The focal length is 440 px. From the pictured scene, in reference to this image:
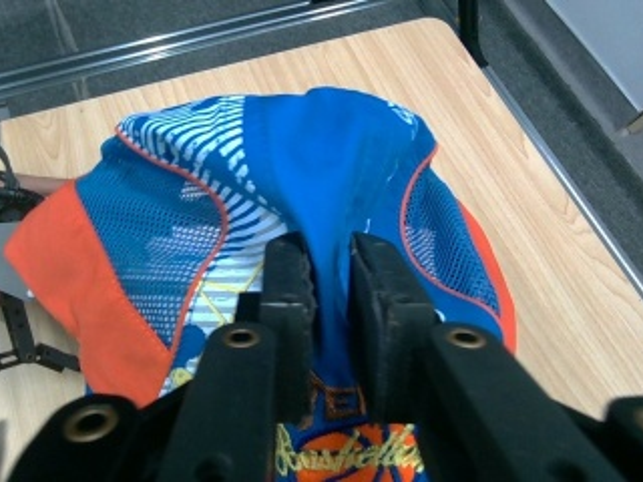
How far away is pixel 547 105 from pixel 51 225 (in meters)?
1.475

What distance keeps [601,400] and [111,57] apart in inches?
51.63

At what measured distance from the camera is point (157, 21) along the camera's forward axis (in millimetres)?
1270

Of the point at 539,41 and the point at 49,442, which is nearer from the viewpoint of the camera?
the point at 49,442

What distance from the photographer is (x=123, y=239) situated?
0.164 m

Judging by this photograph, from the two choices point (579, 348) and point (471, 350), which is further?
point (579, 348)

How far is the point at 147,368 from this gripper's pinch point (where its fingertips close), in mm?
74

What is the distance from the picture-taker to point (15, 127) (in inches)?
15.78

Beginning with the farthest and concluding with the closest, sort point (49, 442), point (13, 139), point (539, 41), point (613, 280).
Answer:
point (539, 41) > point (613, 280) > point (13, 139) > point (49, 442)

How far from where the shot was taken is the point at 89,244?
6.69 inches

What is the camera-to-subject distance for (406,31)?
1.746 ft

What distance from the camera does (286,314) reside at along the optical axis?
77mm

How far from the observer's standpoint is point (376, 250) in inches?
3.83

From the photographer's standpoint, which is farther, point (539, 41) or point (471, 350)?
point (539, 41)

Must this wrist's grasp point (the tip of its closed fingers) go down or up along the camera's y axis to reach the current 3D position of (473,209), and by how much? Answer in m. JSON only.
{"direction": "up", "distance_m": 0.038}

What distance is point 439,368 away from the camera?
6.7cm

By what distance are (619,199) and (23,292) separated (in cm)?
142.8

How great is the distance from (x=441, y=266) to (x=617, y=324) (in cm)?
37.3

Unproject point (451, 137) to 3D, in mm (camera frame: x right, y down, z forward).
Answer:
(138, -111, 479)

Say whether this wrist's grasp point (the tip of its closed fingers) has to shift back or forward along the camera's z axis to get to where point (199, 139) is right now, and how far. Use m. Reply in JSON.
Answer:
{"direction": "forward", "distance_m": 0.036}

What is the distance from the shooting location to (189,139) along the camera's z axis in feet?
0.491

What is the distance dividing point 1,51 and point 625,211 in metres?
1.776

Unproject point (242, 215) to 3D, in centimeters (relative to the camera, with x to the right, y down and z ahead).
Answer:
(-2.6, -0.8, 14.1)

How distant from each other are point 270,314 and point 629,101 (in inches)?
61.66

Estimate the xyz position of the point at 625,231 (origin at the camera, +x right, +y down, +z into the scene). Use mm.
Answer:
(809, -24, 1222)

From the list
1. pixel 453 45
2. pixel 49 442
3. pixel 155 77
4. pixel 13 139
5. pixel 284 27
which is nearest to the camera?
pixel 49 442

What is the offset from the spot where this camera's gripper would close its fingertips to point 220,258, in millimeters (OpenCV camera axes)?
(-34, -1, 29)
